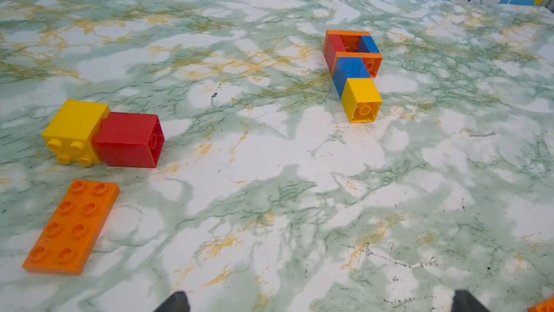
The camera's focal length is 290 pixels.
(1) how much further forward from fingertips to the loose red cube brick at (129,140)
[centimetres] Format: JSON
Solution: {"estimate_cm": 15.6}
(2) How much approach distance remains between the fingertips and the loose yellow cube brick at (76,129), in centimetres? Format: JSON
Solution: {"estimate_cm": 15.6}
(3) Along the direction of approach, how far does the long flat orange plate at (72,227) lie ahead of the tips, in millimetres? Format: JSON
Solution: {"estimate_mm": 100}
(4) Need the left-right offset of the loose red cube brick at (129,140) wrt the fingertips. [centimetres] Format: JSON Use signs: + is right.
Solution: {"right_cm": -15.4}
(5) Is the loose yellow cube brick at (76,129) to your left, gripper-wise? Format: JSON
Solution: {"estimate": true}
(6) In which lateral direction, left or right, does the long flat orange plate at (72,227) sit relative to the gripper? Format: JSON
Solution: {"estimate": "left"}
